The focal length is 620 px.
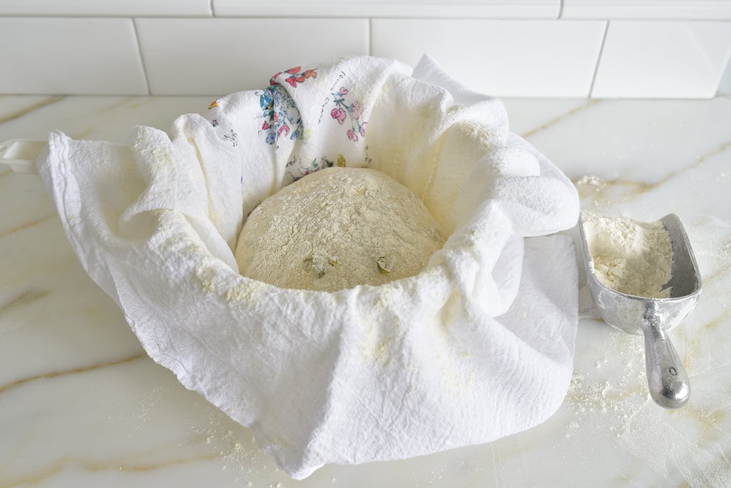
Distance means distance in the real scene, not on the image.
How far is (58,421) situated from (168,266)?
189 mm

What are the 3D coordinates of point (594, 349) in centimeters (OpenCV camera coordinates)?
(21, 10, 57)

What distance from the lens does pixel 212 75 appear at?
0.85 metres

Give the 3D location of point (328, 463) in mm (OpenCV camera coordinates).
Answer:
(-29, 167, 477)

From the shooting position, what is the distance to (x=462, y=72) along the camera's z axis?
848mm

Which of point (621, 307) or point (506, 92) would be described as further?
point (506, 92)

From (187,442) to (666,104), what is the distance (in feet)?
2.51

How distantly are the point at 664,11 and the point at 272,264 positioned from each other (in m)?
0.61

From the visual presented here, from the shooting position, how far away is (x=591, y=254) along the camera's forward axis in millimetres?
615

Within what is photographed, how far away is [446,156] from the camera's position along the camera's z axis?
61 cm

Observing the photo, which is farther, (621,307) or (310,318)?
(621,307)

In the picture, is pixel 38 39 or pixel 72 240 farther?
pixel 38 39

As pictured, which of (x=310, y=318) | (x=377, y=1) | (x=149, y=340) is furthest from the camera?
(x=377, y=1)

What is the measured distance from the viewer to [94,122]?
0.84 m

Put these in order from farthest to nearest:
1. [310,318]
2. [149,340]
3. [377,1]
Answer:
[377,1] → [149,340] → [310,318]

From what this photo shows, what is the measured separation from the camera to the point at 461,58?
0.83 metres

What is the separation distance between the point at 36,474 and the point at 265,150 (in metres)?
0.36

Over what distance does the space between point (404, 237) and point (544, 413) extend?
0.19 metres

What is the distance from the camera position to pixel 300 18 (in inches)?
31.3

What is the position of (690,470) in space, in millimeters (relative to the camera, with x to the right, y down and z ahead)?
(255, 178, 491)

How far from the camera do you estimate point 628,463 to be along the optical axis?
49cm

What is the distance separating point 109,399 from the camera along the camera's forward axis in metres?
0.54

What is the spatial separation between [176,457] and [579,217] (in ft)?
1.43
